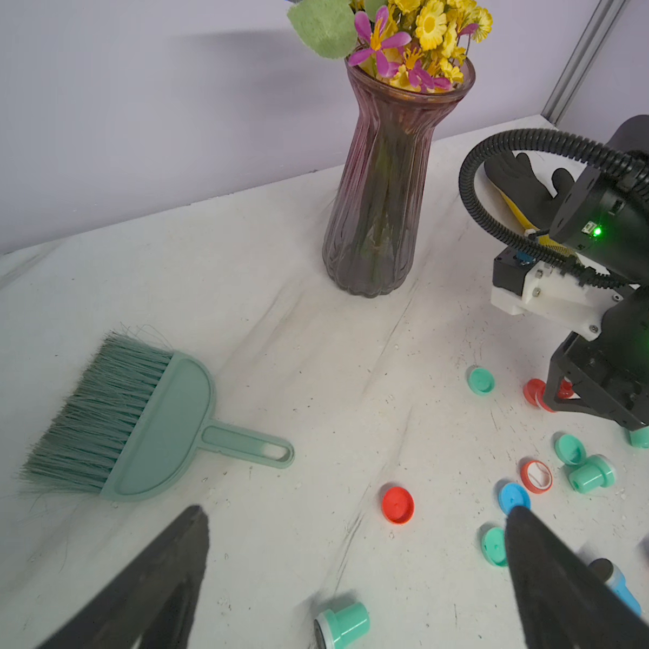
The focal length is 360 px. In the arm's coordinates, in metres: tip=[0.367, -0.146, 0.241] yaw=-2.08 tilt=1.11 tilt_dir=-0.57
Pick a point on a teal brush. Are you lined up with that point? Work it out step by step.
Teal brush: at (143, 416)
Going straight down, the gripper lands at: (325, 578)
Offset right in the image ≈ -0.158 m
Offset up in the image ≈ 0.104 m
Image right, in the arm's axes = (cos(yaw), sin(yaw)) = (cos(-2.08), sin(-2.08)) = (-0.487, -0.873)
Image up, in the arm's axes = (-sin(yaw), cos(yaw)) = (0.873, -0.487)
Move = offset right × image right + offset up × image up = -0.158 × (-0.487, -0.873) + 0.104 × (0.873, -0.487) = (0.168, 0.087) m
Target = tip + move = (0.367, -0.146) + (0.168, 0.087) = (0.535, -0.059) m
Distance to move = √(0.168² + 0.087²) = 0.189 m
Lined up (within 0.02 m)? 0.189 ≥ 0.02, so no
